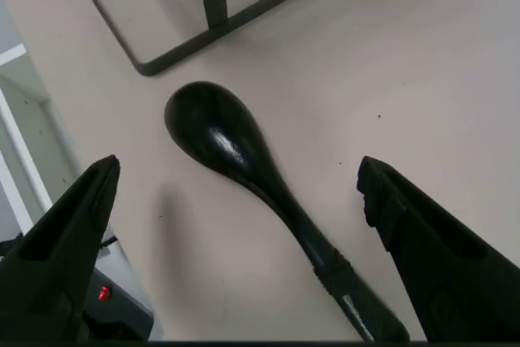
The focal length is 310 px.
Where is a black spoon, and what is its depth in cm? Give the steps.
Position in the image: (211, 124)
Edges: (178, 90), (403, 325)
Apparent size = sqrt((403 - 178)**2 + (325 - 90)**2) = 325 px
Actual size ~ 15.8 cm
Depth = focal length * actual size / apparent size = 310 * 15.8 / 325 = 15.1 cm
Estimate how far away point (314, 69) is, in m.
0.18
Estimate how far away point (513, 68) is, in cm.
17.5
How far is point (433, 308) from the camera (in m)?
0.08
